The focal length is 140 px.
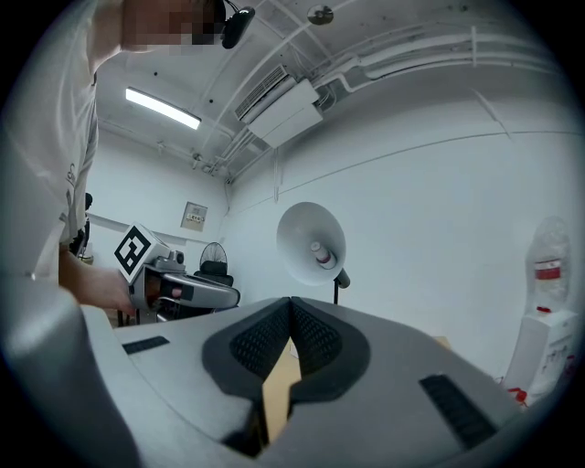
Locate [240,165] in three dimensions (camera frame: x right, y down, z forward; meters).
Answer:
(-1.132, -1.391, 2.689)

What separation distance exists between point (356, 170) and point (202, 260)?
2572 millimetres

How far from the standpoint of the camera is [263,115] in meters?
1.340

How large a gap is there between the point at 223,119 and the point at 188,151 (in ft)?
3.597

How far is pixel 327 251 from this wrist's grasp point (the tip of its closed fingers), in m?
0.202

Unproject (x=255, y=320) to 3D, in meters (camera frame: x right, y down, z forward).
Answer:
(-0.022, 0.052, 0.071)

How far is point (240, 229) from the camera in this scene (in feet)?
7.569

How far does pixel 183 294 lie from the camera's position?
0.134 metres

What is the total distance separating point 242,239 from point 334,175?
167.6cm

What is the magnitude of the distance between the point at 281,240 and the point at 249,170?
115.41 inches

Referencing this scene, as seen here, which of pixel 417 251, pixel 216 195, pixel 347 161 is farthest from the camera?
pixel 216 195

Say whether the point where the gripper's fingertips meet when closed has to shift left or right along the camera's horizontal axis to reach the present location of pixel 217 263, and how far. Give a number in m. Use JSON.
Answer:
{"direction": "left", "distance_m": 0.935}

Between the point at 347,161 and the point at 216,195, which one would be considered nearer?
the point at 347,161

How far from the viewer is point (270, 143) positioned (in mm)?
1784

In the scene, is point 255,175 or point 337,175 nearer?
point 337,175

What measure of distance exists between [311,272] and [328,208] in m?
1.061

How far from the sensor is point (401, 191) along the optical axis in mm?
859

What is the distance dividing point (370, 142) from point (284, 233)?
1.413 metres

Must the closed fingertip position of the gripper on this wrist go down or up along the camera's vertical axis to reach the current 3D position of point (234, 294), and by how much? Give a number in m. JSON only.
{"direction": "down", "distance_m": 0.034}

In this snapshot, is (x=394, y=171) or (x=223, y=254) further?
(x=223, y=254)

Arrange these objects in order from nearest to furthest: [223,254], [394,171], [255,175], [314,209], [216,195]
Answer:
[314,209], [394,171], [223,254], [255,175], [216,195]

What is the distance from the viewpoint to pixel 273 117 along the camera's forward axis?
53.93 inches

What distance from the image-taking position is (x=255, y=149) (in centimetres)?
224.5

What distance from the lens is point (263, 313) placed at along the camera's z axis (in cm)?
7.9

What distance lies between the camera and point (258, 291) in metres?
1.631

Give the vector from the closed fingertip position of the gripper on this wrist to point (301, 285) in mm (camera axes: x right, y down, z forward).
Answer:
(76, 463, 1143)

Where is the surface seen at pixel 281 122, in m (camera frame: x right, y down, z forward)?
(-0.146, -1.335, 1.433)
